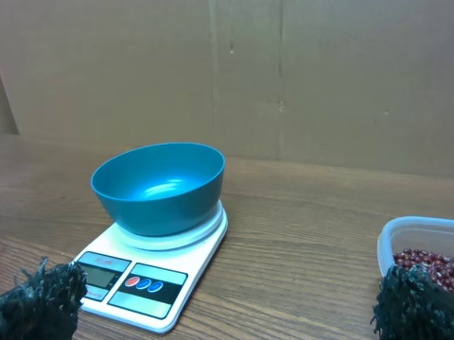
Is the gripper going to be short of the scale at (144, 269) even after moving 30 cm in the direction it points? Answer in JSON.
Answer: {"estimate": false}
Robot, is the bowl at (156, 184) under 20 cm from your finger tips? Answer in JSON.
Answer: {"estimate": false}
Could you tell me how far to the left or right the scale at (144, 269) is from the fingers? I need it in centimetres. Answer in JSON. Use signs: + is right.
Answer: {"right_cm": -10.2}
